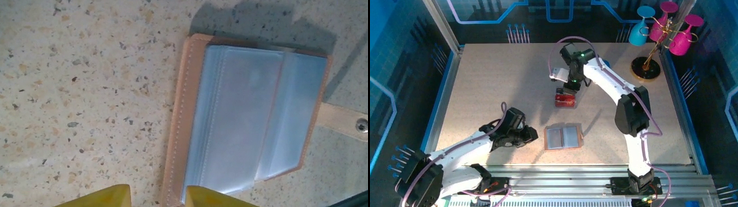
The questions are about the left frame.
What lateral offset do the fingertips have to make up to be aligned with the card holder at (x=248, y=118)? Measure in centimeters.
right 5.6

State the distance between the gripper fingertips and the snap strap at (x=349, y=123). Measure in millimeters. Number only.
202

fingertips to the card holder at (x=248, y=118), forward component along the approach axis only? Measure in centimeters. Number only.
7.8

